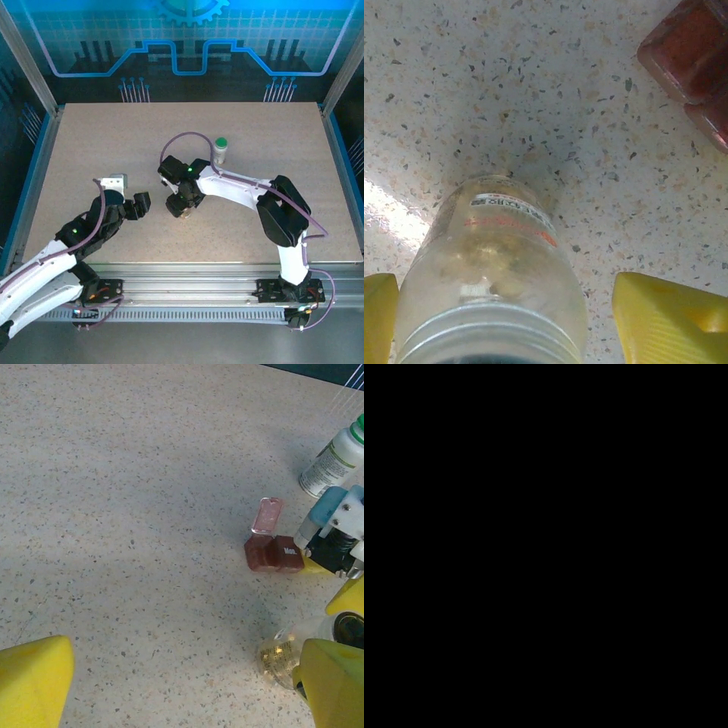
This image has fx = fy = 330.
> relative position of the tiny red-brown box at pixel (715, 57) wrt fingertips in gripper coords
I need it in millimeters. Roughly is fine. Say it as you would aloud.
seventy-one millimetres right, fifty-eight millimetres up, forty-six millimetres forward
